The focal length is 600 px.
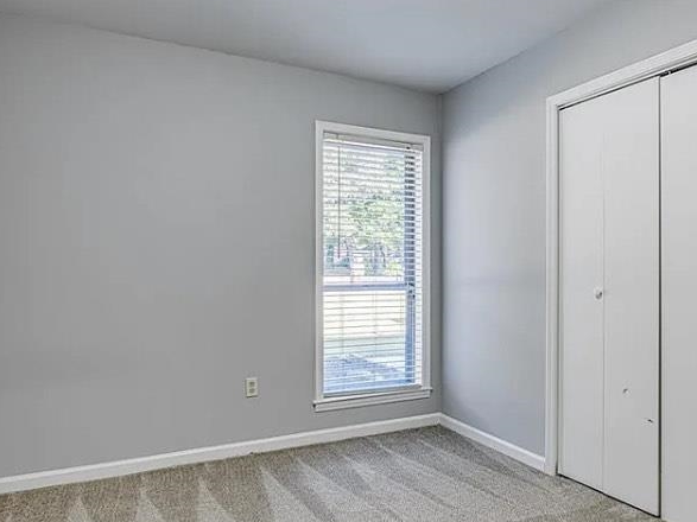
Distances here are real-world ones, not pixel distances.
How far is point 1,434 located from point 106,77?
1.96 meters

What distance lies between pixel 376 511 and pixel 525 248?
5.60 ft

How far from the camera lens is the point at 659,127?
266 cm

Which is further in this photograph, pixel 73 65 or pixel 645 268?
pixel 73 65

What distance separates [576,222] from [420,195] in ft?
4.49

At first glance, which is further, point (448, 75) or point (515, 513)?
point (448, 75)

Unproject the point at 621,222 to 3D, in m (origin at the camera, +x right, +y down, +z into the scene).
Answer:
(1.34, -0.19, 2.85)

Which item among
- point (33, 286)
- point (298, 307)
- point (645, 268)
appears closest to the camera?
point (645, 268)

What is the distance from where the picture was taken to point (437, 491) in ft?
9.88

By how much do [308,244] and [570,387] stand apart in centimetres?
182

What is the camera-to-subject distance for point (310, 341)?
3.88 meters

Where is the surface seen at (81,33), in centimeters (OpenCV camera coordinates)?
(-143, -122, 332)

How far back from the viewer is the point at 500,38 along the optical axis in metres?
3.32

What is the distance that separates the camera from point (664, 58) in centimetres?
259

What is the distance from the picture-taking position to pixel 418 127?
4.27m

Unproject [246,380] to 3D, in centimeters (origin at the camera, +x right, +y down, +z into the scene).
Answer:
(-62, 73, 368)

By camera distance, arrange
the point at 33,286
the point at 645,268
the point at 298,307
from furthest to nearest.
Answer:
the point at 298,307, the point at 33,286, the point at 645,268

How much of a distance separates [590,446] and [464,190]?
185cm

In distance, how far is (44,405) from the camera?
127 inches

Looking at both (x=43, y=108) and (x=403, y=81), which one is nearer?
(x=43, y=108)

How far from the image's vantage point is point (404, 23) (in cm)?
315

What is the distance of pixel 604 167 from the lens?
2953mm

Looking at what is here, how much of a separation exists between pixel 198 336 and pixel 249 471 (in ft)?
2.74
